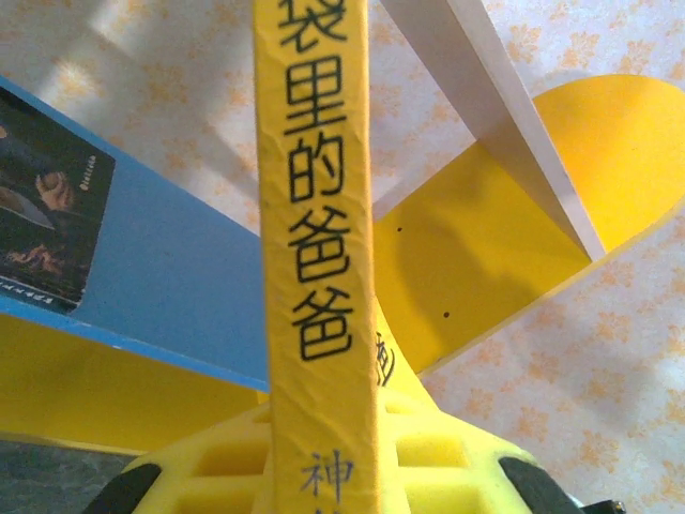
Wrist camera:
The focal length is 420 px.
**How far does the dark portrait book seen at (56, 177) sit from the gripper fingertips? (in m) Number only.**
0.273

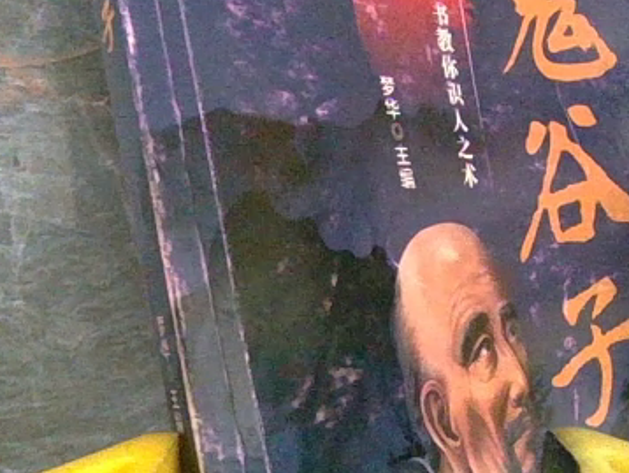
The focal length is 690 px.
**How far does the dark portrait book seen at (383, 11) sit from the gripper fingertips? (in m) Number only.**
0.084

